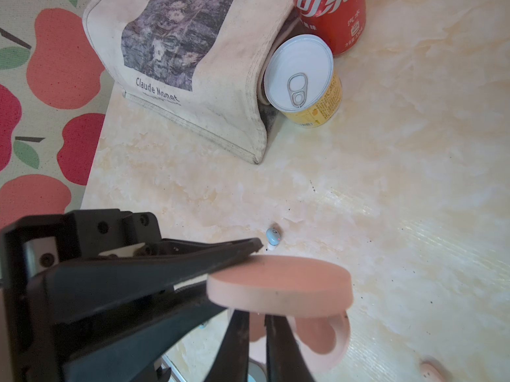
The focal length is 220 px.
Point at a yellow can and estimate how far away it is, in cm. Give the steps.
Pixel: (302, 82)
Edge pixels: (265, 93), (335, 72)
Apparent size = √((335 − 265)² + (93 − 72)²) = 73 px
True size ≈ 7.1 cm
Depth = focal length × true size ÷ apparent size = 220 × 7.1 ÷ 73 = 21.4 cm
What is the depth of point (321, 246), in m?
0.266
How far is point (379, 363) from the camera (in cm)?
23.0
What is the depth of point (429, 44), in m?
0.227
